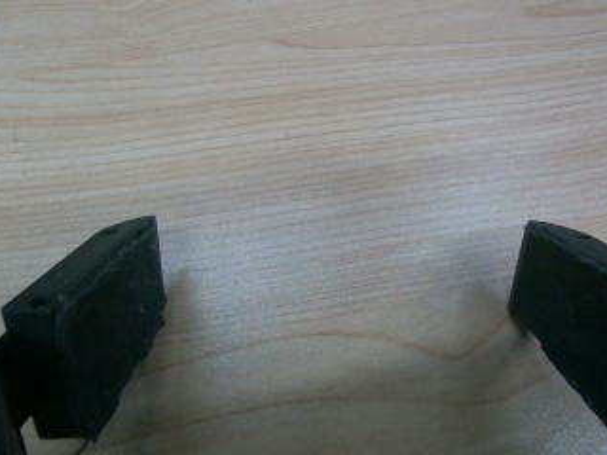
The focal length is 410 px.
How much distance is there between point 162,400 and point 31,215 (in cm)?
7.5

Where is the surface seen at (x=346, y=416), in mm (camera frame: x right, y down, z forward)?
(12, 55, 120)

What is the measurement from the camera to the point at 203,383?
4.75 inches

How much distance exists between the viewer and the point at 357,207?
142 mm

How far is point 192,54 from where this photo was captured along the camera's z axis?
0.533 ft

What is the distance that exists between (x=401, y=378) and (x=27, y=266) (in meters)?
0.122

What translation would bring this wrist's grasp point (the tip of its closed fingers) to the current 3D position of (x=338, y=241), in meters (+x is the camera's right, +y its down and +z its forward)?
(0.003, -0.003, 0.024)

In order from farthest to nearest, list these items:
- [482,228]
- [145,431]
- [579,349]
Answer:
1. [482,228]
2. [145,431]
3. [579,349]

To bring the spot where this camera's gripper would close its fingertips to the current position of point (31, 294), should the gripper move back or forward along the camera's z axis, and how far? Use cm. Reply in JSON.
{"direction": "back", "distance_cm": 4.8}

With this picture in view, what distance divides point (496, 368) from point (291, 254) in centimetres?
7.2

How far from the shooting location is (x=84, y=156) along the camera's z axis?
5.63 inches

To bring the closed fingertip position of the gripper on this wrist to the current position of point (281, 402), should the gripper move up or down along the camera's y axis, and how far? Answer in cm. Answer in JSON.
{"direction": "down", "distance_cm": 4.4}

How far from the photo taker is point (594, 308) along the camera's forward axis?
0.253ft

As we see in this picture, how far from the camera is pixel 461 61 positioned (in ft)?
0.549

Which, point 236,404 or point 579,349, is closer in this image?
point 579,349

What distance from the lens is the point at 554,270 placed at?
0.287 feet

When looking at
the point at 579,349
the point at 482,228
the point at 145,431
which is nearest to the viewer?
the point at 579,349

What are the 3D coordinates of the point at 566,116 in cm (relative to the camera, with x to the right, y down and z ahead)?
(10.3, -4.3, 16.1)

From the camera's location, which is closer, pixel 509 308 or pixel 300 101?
pixel 509 308

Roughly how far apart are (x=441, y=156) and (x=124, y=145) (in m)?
0.114

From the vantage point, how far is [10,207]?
0.135 meters

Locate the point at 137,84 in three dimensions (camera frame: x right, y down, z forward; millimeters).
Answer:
(-63, -55, 156)

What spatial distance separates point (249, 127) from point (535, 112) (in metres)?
0.111

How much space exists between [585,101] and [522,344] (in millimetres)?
103

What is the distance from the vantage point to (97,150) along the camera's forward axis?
5.68 inches

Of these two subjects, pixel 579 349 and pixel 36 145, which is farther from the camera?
pixel 36 145

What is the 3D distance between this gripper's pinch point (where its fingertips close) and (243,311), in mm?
36
